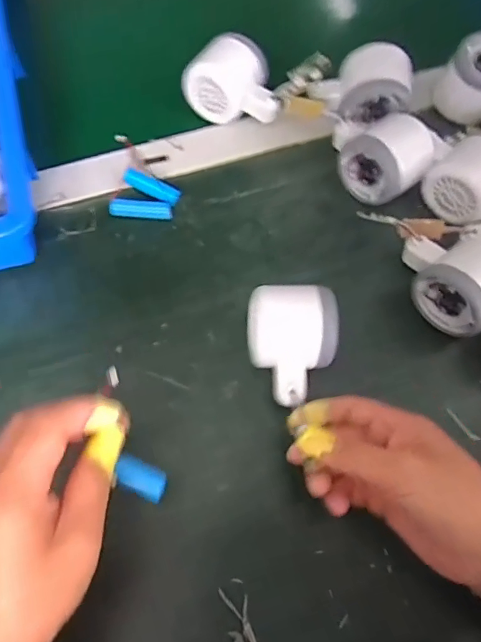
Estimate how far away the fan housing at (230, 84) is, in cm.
42.9
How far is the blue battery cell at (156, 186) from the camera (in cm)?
41.7
